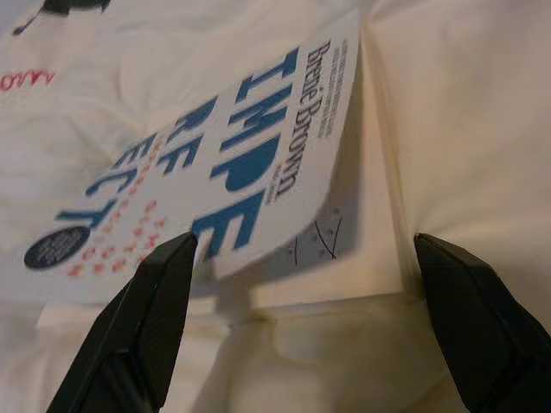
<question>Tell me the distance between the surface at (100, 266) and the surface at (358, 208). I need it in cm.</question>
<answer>11 cm</answer>
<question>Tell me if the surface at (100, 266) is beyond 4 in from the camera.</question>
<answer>yep</answer>
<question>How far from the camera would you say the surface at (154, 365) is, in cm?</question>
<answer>7 cm</answer>
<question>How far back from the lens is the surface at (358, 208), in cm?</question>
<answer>11 cm</answer>
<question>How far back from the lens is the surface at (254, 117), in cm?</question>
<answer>16 cm</answer>
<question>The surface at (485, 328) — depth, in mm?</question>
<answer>73 mm</answer>
